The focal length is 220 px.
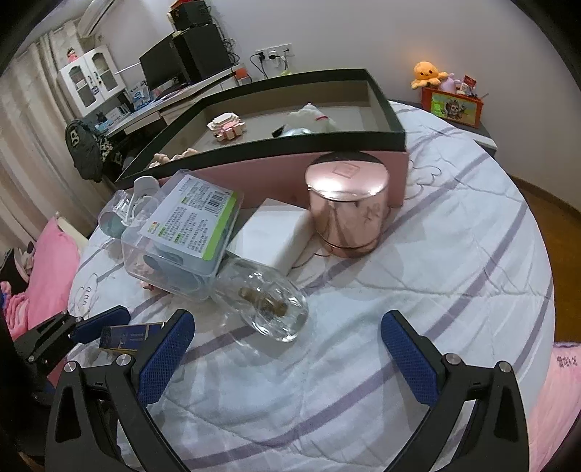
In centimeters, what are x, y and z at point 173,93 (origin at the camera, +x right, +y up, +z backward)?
(-72.6, 100.3, -105.0)

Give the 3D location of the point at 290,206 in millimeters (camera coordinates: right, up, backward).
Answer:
(3, 28, -149)

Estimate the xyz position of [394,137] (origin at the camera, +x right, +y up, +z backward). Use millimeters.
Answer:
(65, 67, -111)

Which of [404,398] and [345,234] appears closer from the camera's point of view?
[404,398]

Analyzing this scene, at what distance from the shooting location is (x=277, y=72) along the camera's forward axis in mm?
1082

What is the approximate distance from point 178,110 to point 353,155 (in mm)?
1275

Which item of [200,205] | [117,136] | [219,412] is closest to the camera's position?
[219,412]

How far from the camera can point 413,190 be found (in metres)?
0.153

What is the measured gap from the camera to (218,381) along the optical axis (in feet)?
0.356

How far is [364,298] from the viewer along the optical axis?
0.118 meters

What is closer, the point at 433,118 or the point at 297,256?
the point at 297,256

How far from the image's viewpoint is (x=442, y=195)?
0.143 m

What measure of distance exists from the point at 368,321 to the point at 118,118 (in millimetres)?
2721

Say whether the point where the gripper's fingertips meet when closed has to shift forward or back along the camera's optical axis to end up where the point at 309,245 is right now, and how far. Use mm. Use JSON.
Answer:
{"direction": "forward", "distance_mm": 21}

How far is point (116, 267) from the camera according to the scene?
0.617 feet

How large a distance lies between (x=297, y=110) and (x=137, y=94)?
2.302m

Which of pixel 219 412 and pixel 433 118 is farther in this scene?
pixel 433 118

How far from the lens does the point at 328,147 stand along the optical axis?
0.128 meters

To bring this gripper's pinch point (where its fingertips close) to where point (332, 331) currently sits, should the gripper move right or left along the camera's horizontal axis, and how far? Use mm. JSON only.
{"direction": "right", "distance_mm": 23}

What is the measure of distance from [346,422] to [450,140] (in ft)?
0.909

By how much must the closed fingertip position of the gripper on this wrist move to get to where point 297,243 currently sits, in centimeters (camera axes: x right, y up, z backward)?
(0.6, 4.0, -1.1)

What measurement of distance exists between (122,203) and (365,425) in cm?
26.5

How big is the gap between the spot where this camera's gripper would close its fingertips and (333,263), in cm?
4.0

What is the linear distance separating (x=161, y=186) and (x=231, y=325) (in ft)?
0.461

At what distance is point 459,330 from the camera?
0.293 ft

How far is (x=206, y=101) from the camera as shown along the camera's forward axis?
31.3 centimetres

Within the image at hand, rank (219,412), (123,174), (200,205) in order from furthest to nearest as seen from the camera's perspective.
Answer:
(123,174) → (200,205) → (219,412)
